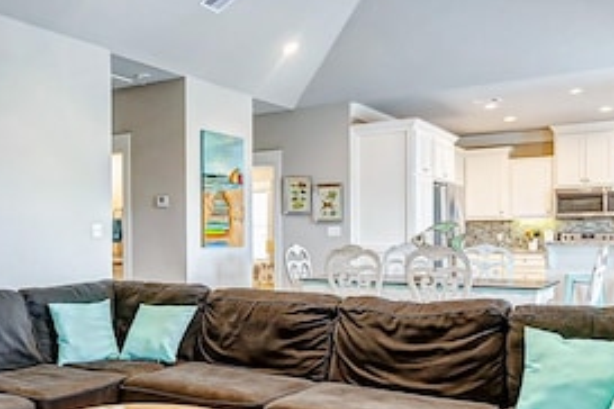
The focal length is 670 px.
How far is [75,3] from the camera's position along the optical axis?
187 inches

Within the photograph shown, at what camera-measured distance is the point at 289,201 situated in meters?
8.54

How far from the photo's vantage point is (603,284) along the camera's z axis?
267 inches

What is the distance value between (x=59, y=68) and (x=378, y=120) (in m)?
4.77

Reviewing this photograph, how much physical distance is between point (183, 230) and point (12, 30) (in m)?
2.48

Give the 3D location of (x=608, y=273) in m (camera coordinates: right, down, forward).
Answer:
(2.54, 0.63, 6.75)

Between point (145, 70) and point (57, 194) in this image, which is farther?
point (145, 70)

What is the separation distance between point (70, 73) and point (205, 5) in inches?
49.5

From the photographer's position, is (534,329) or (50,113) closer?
(534,329)

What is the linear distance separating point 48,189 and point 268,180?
4.28 m

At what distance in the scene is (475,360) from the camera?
3.42 m

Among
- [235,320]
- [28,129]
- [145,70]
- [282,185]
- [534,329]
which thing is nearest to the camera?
[534,329]

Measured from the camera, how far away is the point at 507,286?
16.5 ft

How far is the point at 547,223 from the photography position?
34.1ft

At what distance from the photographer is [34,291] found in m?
3.94

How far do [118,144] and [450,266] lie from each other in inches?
138

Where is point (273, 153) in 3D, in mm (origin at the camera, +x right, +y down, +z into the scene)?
(-476, -629, 8617)

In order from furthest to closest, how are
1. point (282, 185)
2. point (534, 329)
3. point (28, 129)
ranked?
point (282, 185) → point (28, 129) → point (534, 329)

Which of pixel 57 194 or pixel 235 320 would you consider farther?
pixel 57 194

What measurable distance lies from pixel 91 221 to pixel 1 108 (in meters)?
1.23

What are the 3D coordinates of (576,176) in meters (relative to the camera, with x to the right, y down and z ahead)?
(3.33, -0.34, 9.87)

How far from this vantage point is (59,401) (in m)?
3.03

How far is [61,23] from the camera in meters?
4.89
